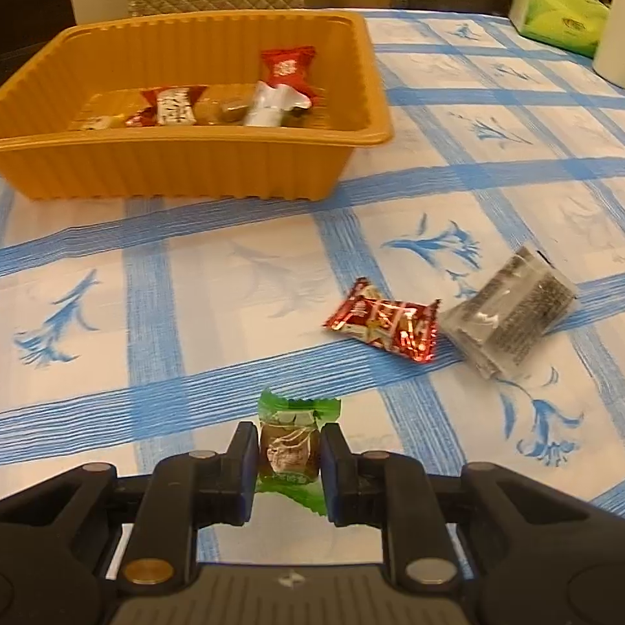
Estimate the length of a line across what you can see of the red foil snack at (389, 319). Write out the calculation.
Physical size: about 5.1 cm
Edges: (340, 304), (438, 334)
Size in pixels = sqrt((438 - 340)^2 + (334 - 304)^2) = 102 px
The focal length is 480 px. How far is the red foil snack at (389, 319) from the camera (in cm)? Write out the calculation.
Distance = focal length * physical size / size in pixels = 480 * 5.1 / 102 = 24.0 cm
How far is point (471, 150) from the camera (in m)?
0.336
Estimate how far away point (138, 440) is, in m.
0.202
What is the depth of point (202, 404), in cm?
21.4
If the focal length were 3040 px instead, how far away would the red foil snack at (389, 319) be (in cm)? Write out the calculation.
Distance = focal length * physical size / size in pixels = 3040 * 5.1 / 102 = 152.0 cm
